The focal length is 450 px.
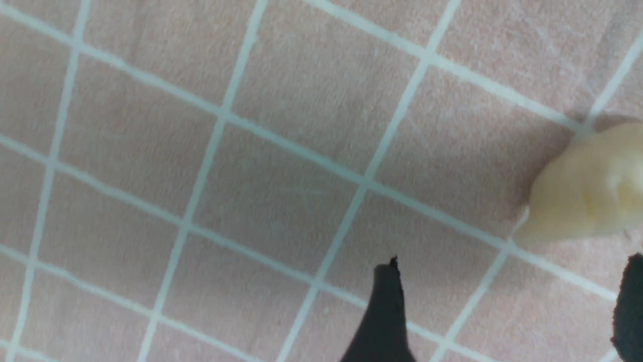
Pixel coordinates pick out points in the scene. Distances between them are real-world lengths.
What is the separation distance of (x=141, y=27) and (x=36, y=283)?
10.6cm

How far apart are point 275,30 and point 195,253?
0.262 feet

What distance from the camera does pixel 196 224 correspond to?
0.510 feet

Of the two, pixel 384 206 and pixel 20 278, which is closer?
pixel 384 206

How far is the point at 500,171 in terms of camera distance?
13.7cm

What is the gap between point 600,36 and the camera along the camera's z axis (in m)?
0.122

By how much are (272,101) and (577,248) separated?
0.343ft

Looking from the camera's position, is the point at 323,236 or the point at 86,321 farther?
the point at 86,321

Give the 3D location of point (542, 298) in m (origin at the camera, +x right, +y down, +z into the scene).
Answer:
(0.069, 0.035, 0.149)

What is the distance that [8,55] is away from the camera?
5.65 inches

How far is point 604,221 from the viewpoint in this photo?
4.66 inches

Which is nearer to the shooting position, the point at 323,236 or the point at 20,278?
the point at 323,236

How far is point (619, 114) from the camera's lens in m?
0.128

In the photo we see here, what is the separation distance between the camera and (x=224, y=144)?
14.5 cm

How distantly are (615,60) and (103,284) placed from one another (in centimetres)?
18.1

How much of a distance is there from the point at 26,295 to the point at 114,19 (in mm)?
111

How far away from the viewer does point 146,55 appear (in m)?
0.138

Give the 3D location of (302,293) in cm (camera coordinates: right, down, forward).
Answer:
(-1.0, 3.7, 16.0)

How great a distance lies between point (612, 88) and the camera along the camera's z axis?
12.6 centimetres

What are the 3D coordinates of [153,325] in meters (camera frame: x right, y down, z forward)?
(-0.066, 0.051, 0.172)
